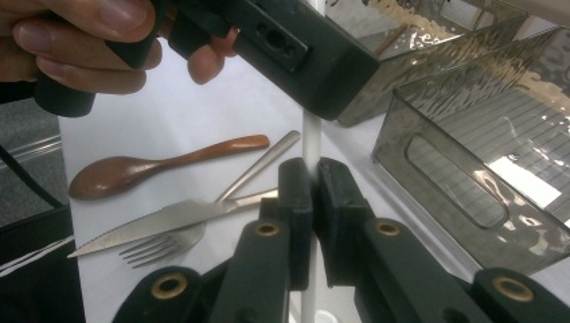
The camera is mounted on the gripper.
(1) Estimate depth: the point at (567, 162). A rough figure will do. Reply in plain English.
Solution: The point at (567, 162) has a depth from the camera of 29 centimetres.
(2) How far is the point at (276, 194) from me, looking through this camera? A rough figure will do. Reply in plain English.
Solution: In camera coordinates, the point at (276, 194) has a depth of 25 centimetres.
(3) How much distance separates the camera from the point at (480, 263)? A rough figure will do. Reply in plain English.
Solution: The distance from the camera to the point at (480, 263) is 22 centimetres.
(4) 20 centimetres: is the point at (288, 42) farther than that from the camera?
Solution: Nope
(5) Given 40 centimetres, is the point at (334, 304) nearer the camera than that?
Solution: Yep
